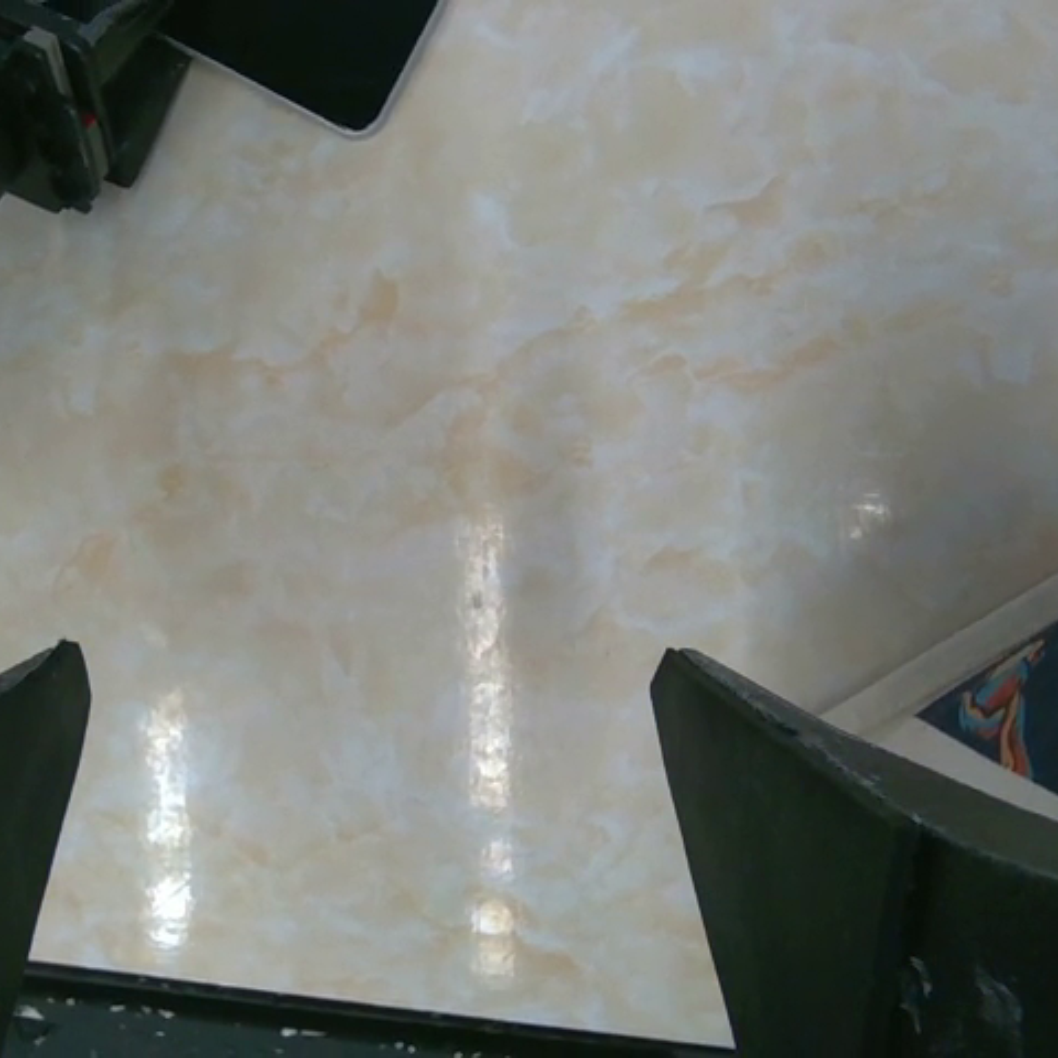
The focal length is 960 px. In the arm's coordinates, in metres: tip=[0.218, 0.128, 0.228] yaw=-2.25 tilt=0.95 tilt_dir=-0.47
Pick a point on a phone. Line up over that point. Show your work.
Phone: pixel (327, 54)
Going straight down, the gripper lands at: (538, 617)
Error right in the image: about -0.078 m
Error up in the image: about 0.218 m
Image right, in the arm's axes = (cos(yaw), sin(yaw)) = (cos(-2.25), sin(-2.25)) = (-0.628, -0.778)
Image up, in the arm's axes = (-sin(yaw), cos(yaw)) = (0.778, -0.628)
Move = error right * image right + error up * image up = -0.078 * (-0.628, -0.778) + 0.218 * (0.778, -0.628) = (0.219, -0.076) m
New position = tip + move = (0.218, 0.128) + (0.219, -0.076) = (0.437, 0.052) m
Distance to move = sqrt(0.219^2 + (-0.076)^2) = 0.232 m
Lined up already (within 0.02 m)? 0.232 >= 0.02, so no
